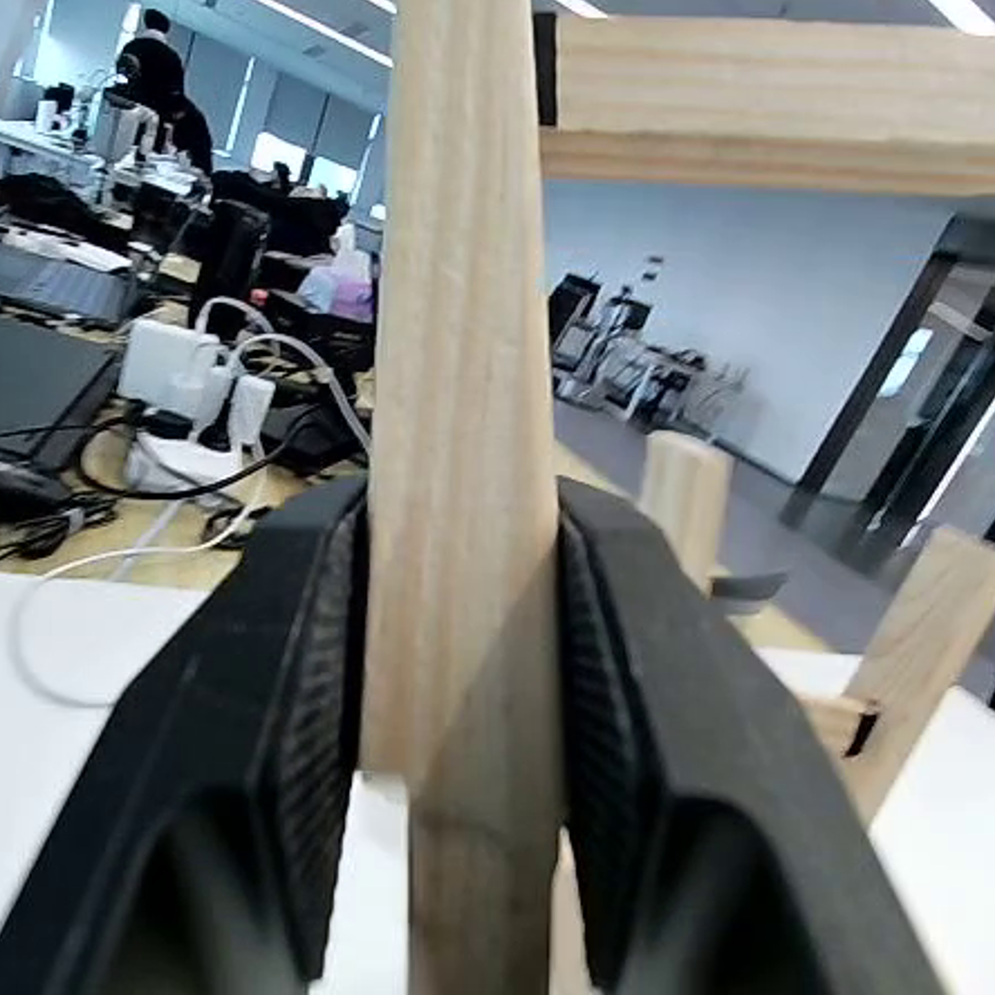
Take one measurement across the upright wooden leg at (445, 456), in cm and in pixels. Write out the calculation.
True size: about 2.2 cm
Endpoints: (370, 458), (554, 455)
Size in pixels = sqrt((554 - 370)^2 + (458 - 455)^2) = 184 px
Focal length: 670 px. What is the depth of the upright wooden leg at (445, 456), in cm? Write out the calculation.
Distance from the camera = focal length * true size / size in pixels = 670 * 2.2 / 184 = 8.0 cm
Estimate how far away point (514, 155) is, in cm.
9.0
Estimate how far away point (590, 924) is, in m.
0.063
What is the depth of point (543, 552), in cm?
7.6
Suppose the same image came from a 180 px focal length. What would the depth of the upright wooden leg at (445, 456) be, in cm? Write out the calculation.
Distance from the camera = focal length * true size / size in pixels = 180 * 2.2 / 184 = 2.2 cm
